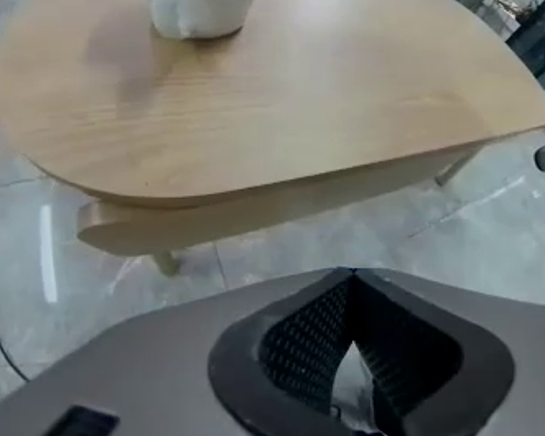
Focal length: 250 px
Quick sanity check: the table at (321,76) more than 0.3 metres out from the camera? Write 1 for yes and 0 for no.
0
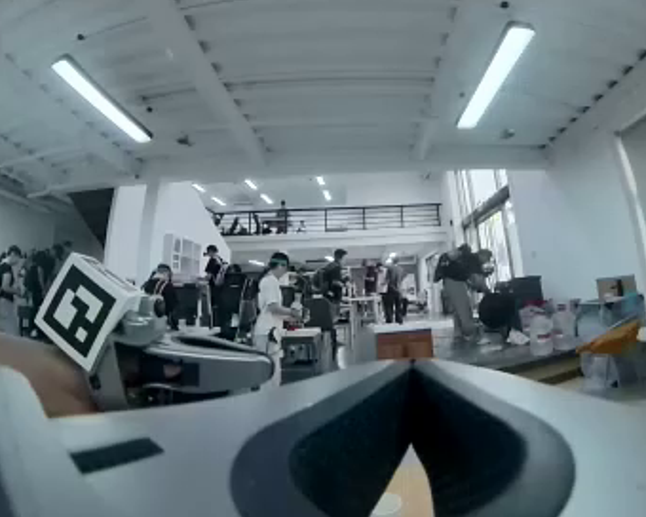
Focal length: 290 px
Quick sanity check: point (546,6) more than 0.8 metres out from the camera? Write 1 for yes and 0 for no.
1
